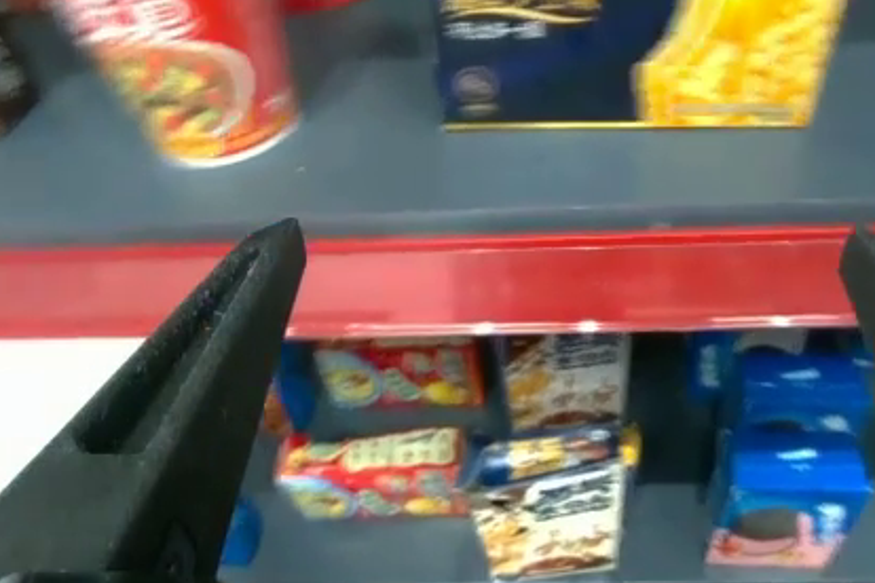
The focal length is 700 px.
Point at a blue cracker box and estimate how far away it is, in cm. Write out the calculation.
Position in the image: (637, 11)
Edges: (432, 11), (842, 11)
Span in pixels = 842 − 432 = 410 px
Actual span ≈ 15.5 cm
Distance = focal length × actual span ÷ span in pixels = 700 × 15.5 ÷ 410 = 26.5 cm
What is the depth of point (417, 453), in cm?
56.5
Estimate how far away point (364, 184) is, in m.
0.29
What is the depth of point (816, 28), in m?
0.27
